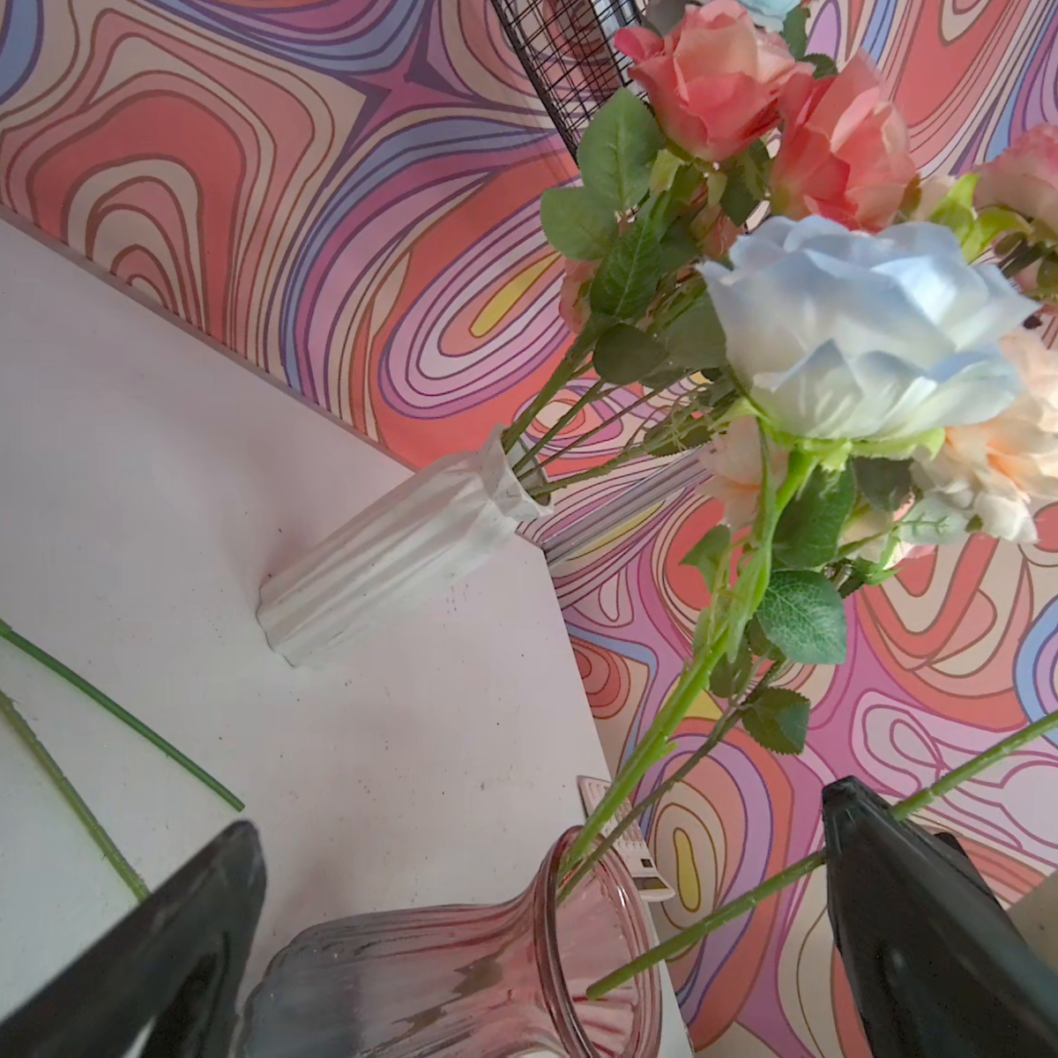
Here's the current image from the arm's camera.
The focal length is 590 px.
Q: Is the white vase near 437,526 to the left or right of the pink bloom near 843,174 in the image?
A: left
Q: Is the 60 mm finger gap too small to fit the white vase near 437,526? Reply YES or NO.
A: YES.
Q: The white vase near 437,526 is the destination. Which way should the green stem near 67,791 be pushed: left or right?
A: right
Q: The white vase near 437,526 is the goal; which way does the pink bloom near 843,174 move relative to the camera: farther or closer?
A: farther
